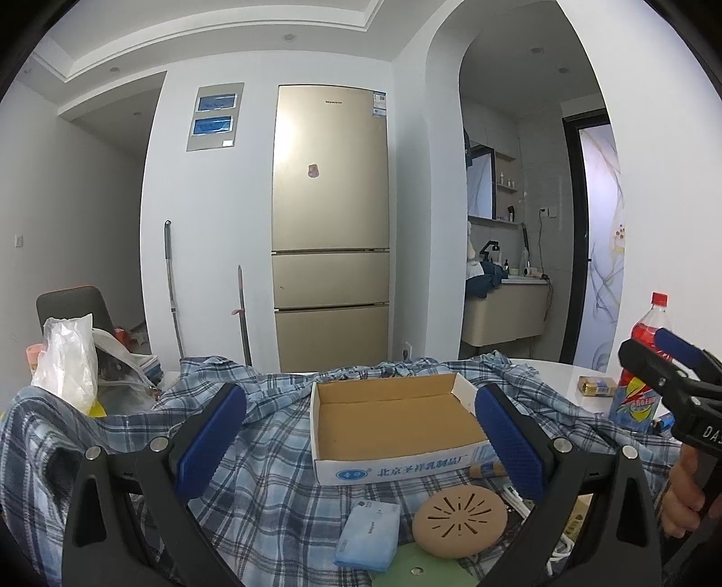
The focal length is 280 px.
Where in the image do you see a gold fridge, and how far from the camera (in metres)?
[332, 226], 1.152 metres

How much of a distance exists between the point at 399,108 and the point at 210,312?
1817 millimetres

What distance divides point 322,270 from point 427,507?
3.492 ft

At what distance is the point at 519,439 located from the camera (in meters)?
0.069

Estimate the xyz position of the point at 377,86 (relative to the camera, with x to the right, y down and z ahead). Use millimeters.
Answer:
(120, -1551, 1517)

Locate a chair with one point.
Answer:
(75, 307)

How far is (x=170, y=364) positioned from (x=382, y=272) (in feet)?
4.917

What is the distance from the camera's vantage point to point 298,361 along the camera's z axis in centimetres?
122.9

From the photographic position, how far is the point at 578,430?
0.261 m

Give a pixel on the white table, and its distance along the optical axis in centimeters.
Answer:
(560, 375), 48.0 centimeters

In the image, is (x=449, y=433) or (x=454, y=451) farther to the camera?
(x=449, y=433)

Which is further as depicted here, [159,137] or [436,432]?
[159,137]

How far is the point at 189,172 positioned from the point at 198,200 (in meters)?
0.208

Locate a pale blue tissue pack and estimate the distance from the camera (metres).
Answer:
(368,535), 0.162 metres

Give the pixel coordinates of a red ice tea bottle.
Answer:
(635, 396)

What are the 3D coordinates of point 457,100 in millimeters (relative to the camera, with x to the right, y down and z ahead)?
(573, -1206, 1243)

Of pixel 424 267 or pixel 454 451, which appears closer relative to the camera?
pixel 454 451

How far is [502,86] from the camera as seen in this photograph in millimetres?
1418

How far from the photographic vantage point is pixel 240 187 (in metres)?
1.443

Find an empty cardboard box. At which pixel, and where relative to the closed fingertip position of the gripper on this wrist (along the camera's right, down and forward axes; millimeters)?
(393, 420), offset (47, 132, 244)

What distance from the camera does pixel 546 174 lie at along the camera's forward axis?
5.583ft

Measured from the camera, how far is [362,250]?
1.211m

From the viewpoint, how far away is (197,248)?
1443mm
